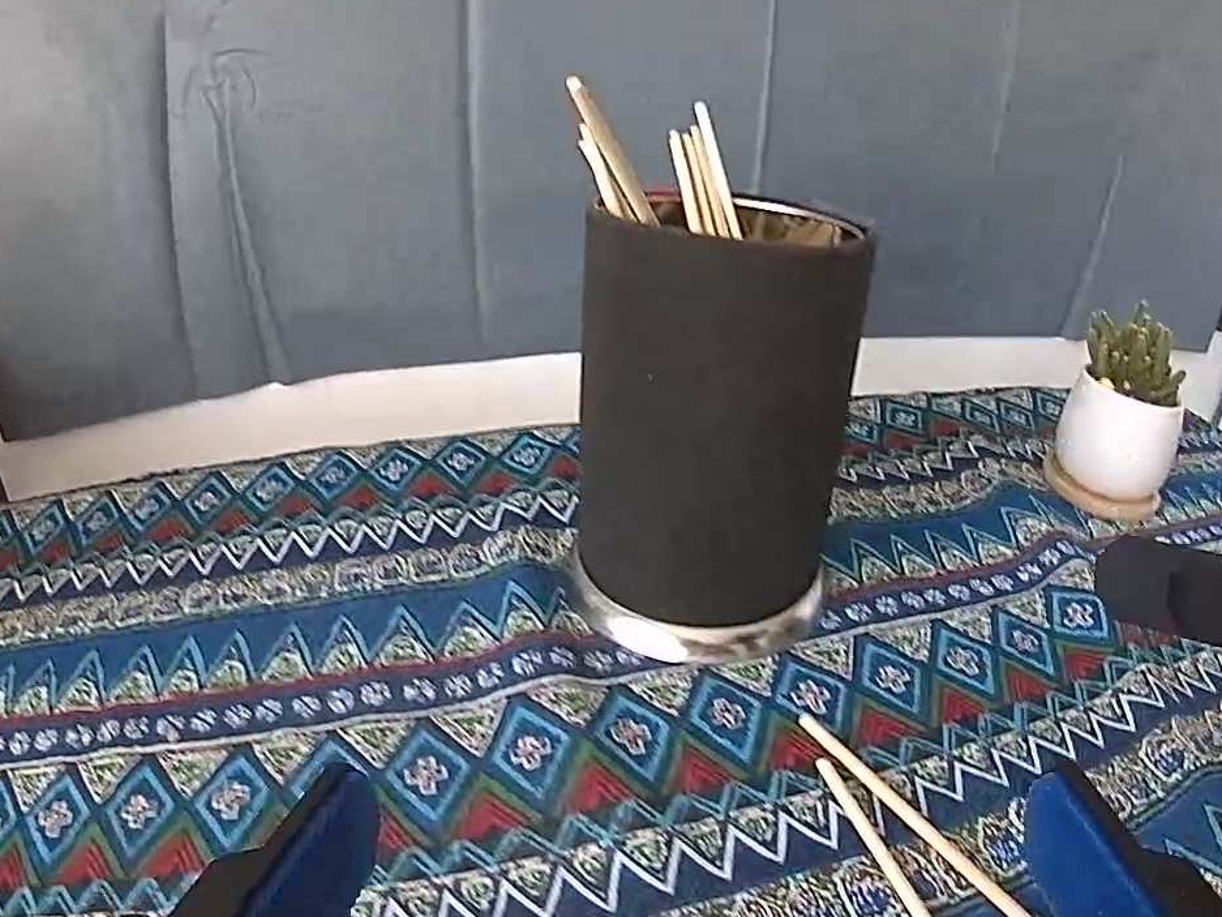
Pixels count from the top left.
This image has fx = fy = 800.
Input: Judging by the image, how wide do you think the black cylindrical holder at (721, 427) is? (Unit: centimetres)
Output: 9.7
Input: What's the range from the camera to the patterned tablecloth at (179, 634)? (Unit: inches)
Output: 11.4
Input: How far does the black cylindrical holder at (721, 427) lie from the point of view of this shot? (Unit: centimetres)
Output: 26.7
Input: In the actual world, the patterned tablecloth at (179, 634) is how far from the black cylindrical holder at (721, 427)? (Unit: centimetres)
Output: 24.3
